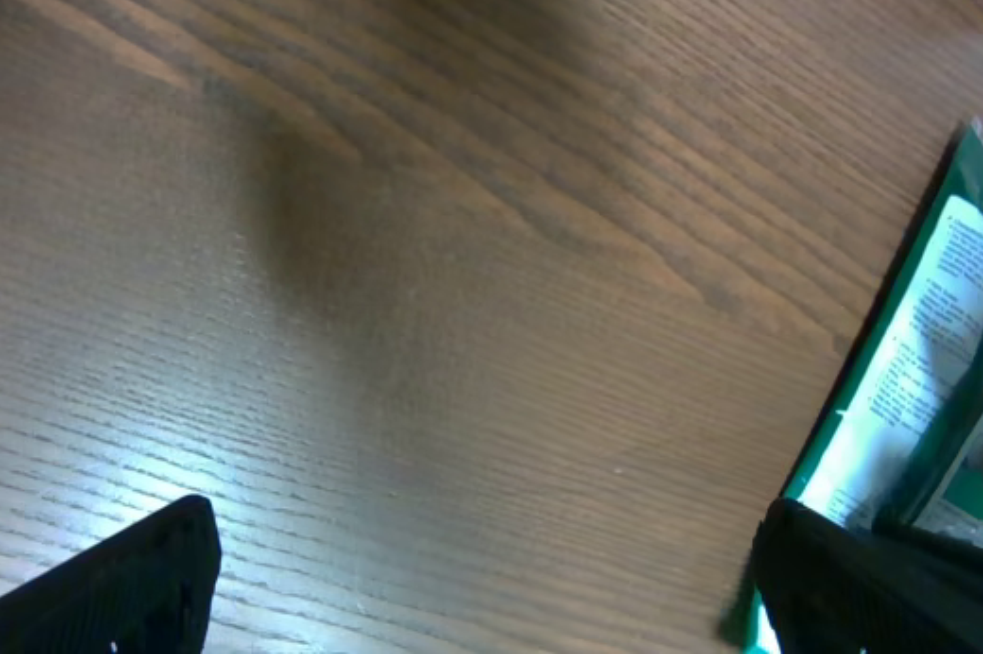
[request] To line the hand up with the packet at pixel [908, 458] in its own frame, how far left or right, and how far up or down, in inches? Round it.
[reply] 9 inches right, 5 inches down
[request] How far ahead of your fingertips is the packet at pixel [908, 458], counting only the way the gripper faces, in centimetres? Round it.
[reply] about 18 centimetres
